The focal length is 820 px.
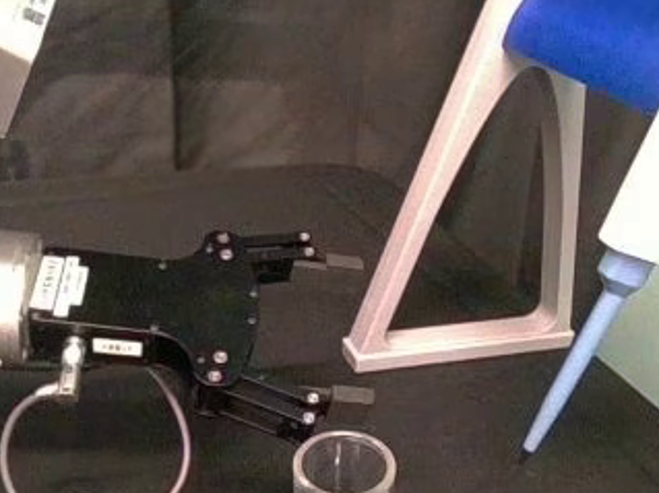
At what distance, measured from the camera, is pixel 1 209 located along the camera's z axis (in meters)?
0.676

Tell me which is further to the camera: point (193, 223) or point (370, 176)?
point (370, 176)

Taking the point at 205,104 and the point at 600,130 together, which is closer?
the point at 205,104

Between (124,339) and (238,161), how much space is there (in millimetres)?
517

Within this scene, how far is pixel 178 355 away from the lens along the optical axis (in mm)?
342

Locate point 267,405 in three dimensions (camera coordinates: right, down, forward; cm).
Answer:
(-2.6, 6.6, 33.2)

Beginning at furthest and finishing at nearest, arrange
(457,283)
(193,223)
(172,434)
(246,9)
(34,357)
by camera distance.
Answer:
(246,9), (193,223), (457,283), (172,434), (34,357)

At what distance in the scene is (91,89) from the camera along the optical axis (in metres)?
0.729

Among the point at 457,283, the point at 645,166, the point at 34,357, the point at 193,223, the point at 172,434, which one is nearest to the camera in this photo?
the point at 645,166

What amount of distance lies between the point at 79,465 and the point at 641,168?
0.299 meters

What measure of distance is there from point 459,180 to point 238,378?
0.595 m

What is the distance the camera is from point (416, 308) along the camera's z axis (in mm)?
602

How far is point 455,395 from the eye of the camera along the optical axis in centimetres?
51.2

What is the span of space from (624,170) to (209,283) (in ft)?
1.989

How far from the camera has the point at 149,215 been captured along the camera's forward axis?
2.272 ft

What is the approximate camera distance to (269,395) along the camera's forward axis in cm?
33.6

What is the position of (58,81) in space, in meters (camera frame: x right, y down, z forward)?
(-0.238, -0.145, 0.715)

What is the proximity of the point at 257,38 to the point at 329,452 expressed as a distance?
2.227 ft

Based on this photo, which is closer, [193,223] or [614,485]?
[614,485]

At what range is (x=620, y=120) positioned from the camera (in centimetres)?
84.3

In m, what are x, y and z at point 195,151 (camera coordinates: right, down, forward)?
(-0.133, -0.093, 0.809)

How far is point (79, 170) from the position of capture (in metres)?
0.763

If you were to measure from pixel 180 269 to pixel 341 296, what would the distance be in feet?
0.816
